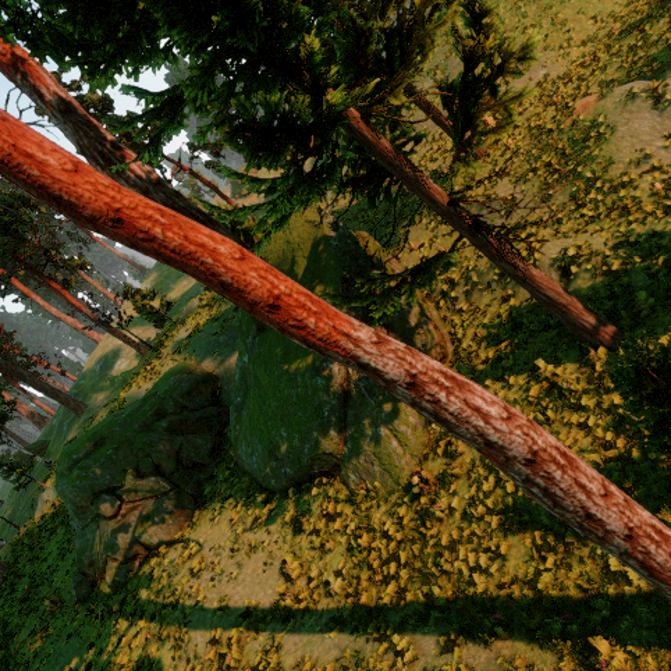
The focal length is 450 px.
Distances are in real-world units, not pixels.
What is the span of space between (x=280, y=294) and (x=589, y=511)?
185 inches

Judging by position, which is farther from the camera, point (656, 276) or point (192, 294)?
point (192, 294)

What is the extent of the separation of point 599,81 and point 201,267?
21.1 meters

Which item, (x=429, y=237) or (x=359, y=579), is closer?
(x=359, y=579)

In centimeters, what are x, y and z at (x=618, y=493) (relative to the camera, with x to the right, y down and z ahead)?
(357, 199, 612)

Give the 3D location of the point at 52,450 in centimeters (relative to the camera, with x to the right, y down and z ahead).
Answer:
(-2710, 1088, 4106)

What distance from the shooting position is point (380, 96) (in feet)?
32.5

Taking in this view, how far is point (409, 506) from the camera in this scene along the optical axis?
12472mm

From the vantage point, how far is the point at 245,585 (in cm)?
1352

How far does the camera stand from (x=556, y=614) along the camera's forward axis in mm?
8706

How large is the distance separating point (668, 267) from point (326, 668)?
1254 cm

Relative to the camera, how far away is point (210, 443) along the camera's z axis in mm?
19170

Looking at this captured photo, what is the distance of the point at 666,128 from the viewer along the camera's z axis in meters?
14.7

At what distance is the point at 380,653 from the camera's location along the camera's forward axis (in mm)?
9748

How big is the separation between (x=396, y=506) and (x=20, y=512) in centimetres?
3700

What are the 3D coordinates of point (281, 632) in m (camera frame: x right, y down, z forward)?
(-1.42, 7.51, 11.70)

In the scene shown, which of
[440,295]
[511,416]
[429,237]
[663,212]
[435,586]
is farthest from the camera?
[429,237]

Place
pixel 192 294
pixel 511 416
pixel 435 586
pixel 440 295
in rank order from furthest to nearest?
1. pixel 192 294
2. pixel 440 295
3. pixel 435 586
4. pixel 511 416

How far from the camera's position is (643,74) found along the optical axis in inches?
671

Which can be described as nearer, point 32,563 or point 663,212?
point 663,212

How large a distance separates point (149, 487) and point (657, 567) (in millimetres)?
15795

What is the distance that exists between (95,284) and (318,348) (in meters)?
64.8

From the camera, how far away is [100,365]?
43471mm
